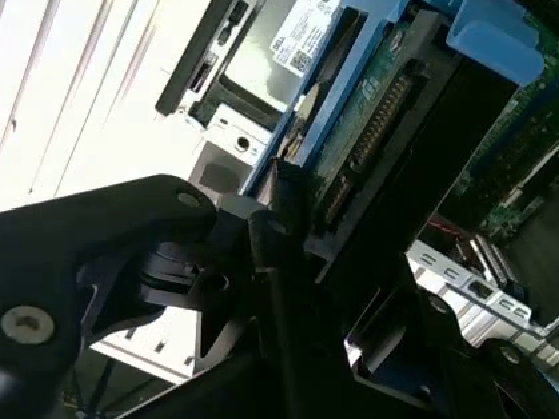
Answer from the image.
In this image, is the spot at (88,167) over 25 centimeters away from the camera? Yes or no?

Yes

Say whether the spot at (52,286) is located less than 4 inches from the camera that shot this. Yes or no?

Yes

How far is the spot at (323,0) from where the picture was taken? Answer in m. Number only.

0.310

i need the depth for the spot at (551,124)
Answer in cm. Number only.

43.4

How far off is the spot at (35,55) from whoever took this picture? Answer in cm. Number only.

49.3

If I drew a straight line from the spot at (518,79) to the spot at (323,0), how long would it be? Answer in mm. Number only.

228

